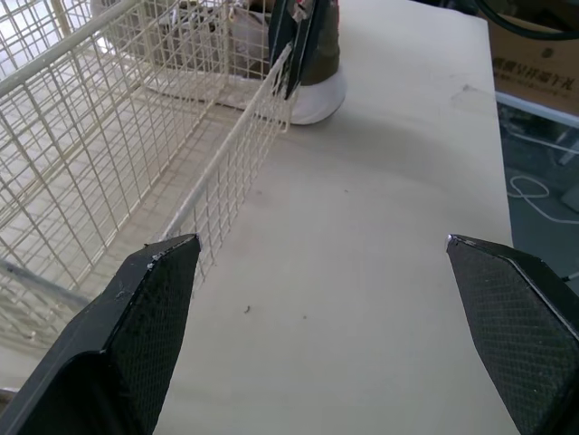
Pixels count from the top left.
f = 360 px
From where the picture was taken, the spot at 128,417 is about 6.3 centimeters away.
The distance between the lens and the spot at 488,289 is 8.0 centimeters.
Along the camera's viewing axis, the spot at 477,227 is 30.4 centimeters out.
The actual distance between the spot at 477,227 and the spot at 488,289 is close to 25.2 centimeters.
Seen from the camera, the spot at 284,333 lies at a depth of 22.6 centimeters.
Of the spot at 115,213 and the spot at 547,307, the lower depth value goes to the spot at 547,307.
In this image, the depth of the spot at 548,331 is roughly 6.1 centimeters.
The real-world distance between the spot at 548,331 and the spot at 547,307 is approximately 0.4 centimeters.
